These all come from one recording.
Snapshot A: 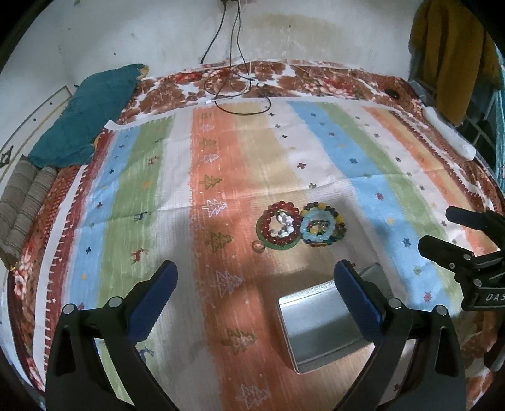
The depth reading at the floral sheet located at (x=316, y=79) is 72.3 cm.
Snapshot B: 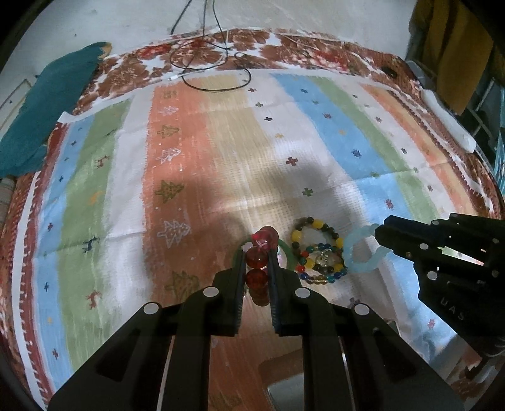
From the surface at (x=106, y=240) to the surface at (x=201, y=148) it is 20.5 cm.
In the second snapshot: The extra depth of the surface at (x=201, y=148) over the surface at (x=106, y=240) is 8.9 cm.
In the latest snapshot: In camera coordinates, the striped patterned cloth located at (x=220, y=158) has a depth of 29.2 cm.
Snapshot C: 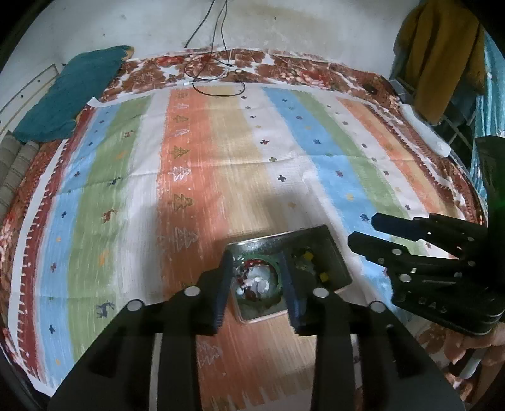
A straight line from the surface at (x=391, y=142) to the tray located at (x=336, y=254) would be 62.1 cm long.
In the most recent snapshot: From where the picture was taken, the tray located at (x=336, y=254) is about 23.3 cm away.
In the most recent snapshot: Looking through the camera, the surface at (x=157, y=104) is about 47.1 cm away.
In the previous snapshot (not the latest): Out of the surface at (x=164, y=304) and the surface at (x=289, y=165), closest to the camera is the surface at (x=164, y=304).
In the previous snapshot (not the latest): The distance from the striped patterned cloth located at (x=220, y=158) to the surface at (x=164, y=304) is 22.1 cm.
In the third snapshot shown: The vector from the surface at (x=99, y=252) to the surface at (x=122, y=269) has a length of 5.9 cm.
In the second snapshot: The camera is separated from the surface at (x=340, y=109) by 40.3 cm.
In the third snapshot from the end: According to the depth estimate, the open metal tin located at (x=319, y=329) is 21.3 cm from the camera.
